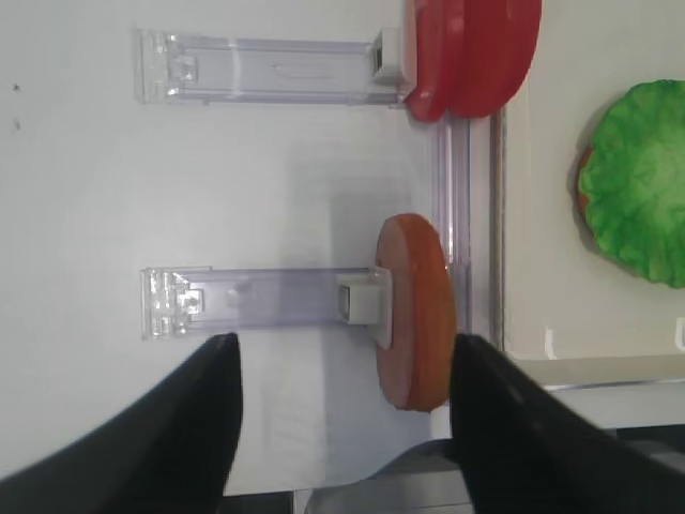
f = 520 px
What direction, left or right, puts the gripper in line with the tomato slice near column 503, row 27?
right
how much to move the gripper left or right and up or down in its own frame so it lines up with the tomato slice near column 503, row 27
7.2 cm to the right, 7.0 cm up
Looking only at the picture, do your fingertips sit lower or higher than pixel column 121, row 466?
higher
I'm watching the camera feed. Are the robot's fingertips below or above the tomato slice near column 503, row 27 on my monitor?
below
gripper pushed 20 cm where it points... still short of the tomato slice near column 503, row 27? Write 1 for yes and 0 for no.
0
